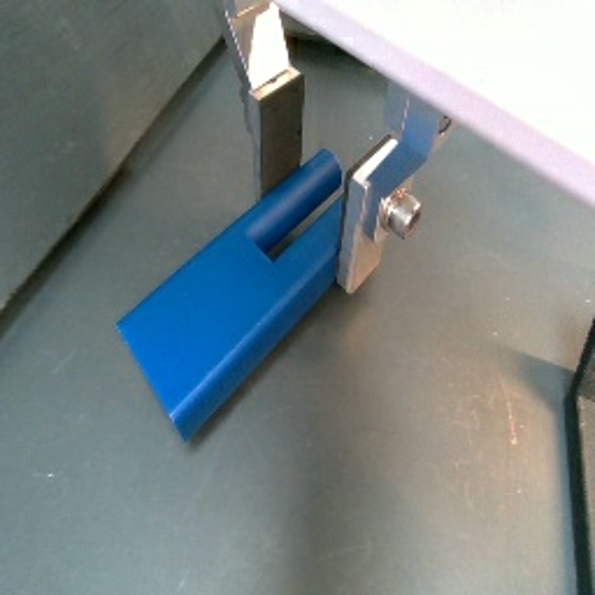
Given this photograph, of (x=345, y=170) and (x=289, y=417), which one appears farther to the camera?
(x=345, y=170)

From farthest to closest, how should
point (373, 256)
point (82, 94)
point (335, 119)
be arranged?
point (335, 119) > point (82, 94) > point (373, 256)

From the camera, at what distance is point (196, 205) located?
6.96 inches

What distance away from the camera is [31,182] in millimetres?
152

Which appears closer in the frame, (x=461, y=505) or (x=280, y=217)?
(x=461, y=505)

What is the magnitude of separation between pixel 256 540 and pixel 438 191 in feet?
0.474

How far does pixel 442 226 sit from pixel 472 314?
3.8 cm

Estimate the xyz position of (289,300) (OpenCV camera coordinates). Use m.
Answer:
(0.000, 0.000, 0.133)

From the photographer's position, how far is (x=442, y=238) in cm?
16.5

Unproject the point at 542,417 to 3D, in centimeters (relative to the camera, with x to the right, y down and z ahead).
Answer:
(8.8, 3.1, 12.6)

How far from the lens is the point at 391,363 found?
5.36 inches

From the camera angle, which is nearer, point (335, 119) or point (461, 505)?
point (461, 505)

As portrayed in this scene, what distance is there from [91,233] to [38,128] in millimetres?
38

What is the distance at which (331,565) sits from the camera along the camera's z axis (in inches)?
4.17

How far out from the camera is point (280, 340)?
138 millimetres

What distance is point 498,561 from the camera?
0.347ft

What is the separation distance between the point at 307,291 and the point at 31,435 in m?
0.105

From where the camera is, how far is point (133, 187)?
0.602 feet

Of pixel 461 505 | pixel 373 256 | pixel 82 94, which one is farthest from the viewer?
pixel 82 94

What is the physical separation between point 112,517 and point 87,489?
0.012 meters

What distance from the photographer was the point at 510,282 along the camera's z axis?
0.153 metres

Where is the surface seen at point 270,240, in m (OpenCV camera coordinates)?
(-0.008, -0.019, 0.155)

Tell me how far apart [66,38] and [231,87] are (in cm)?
8.9
